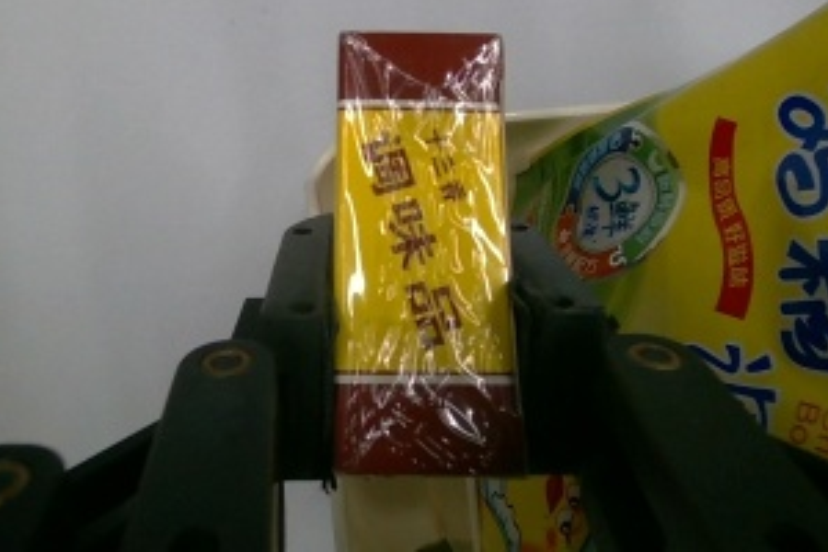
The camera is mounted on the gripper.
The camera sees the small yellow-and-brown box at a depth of 9 cm.
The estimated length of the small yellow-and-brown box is 6 cm.
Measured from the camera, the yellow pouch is 8 cm away.
